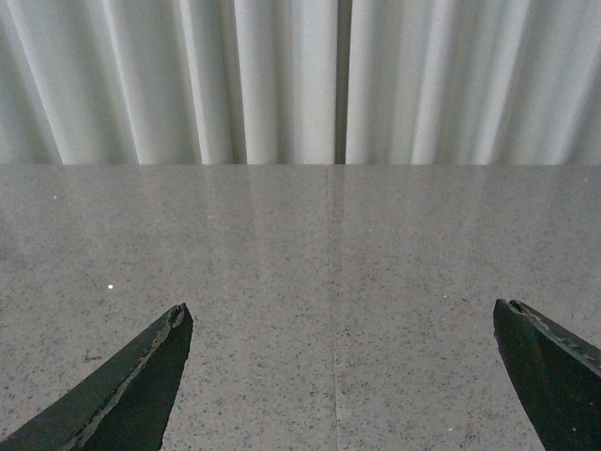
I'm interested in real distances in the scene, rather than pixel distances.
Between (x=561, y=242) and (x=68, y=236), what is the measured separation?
0.590m

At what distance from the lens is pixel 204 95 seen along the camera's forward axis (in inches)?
24.51

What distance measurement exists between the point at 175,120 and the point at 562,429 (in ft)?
2.277

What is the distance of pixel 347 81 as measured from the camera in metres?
0.622

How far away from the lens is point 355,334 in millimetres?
314

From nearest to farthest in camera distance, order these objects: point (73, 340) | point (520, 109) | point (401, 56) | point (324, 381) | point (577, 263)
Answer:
point (324, 381) → point (73, 340) → point (577, 263) → point (401, 56) → point (520, 109)

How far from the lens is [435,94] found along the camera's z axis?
1.995ft

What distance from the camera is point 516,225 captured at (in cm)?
47.0

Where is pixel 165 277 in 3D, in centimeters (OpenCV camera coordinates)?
(-13.8, 4.9, 38.0)

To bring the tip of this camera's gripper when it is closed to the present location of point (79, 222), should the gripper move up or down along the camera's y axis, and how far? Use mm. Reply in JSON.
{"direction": "up", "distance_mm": 33}

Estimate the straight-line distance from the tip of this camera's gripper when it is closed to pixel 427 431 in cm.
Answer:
19.3

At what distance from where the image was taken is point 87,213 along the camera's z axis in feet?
1.652

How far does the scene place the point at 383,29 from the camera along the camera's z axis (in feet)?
1.880

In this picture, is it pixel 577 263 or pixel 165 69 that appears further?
pixel 165 69

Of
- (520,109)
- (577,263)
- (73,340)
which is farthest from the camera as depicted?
(520,109)

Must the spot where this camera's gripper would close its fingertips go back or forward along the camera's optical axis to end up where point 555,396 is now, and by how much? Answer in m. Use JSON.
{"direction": "back", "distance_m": 0.021}

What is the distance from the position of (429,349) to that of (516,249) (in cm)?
20.3

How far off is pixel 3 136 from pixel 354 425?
2.503ft

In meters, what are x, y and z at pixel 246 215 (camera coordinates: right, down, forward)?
(-0.072, -0.019, 0.496)

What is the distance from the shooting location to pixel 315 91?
0.623 metres

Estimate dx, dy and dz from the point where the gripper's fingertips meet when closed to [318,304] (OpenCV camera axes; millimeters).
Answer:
(9, 47, 245)

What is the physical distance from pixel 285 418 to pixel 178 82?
58.2cm

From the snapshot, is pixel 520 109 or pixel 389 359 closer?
pixel 389 359

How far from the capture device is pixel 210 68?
611 millimetres

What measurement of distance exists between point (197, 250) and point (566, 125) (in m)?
0.639

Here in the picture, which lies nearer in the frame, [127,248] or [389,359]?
[389,359]

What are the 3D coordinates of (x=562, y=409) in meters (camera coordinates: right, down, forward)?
(0.055, 0.037, 0.077)
